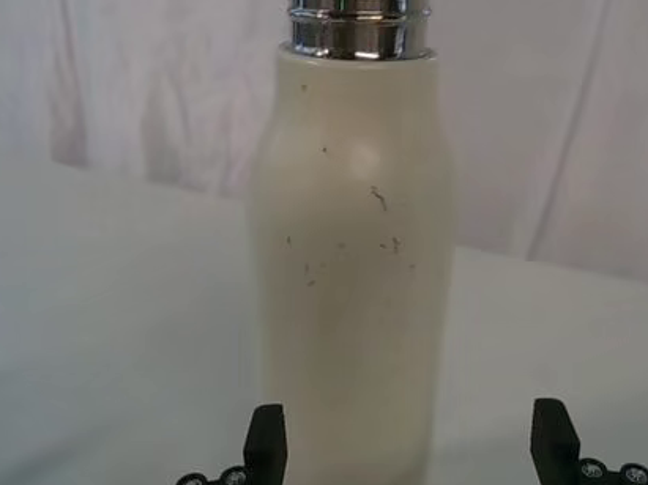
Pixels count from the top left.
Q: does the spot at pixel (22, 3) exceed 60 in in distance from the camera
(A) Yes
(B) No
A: B
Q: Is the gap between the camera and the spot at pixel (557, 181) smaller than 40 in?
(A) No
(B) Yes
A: B
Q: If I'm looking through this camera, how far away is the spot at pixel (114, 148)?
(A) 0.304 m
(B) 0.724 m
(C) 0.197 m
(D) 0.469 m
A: B
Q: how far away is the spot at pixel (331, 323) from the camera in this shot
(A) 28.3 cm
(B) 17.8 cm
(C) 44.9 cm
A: B
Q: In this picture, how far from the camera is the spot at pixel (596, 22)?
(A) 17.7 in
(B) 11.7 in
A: A
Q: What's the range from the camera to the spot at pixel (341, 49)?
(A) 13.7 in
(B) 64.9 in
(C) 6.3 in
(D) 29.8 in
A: C
